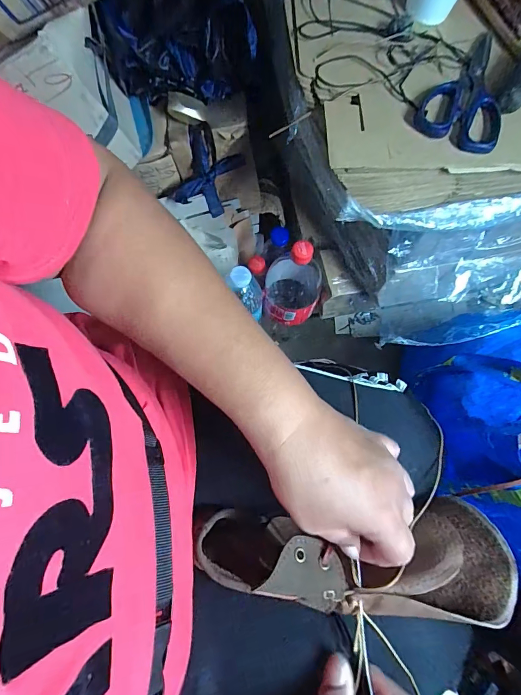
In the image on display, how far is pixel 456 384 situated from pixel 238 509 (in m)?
0.32

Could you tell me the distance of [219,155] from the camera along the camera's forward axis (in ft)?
1.70

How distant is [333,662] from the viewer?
253 millimetres

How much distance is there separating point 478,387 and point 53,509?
1.502 ft

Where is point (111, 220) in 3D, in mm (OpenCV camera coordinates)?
(-88, -75, 222)

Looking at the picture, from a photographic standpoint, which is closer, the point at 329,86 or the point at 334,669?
the point at 334,669

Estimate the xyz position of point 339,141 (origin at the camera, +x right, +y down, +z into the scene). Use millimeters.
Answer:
(81, -214, 388)

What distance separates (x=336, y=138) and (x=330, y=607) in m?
0.42

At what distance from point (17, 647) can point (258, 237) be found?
643 mm

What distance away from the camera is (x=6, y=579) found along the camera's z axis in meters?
0.12

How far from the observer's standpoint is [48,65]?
35.1 cm

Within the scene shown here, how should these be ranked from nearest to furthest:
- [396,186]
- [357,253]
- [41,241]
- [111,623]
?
[111,623] < [41,241] < [396,186] < [357,253]

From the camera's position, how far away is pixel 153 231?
0.738ft

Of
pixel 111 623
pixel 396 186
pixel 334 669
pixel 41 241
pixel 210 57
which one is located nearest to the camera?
pixel 111 623

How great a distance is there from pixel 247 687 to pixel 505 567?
0.648 ft

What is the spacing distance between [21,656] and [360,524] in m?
0.17

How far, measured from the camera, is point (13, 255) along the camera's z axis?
0.17m

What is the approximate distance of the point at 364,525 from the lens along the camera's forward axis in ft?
0.72

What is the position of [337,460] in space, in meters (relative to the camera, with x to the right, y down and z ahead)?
(0.046, 0.068, 0.223)

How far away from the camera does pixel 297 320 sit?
26.29 inches

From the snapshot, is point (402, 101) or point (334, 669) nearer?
point (334, 669)

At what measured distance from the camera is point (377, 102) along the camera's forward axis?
1.286 ft

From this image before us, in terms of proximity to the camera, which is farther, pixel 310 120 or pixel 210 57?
pixel 210 57
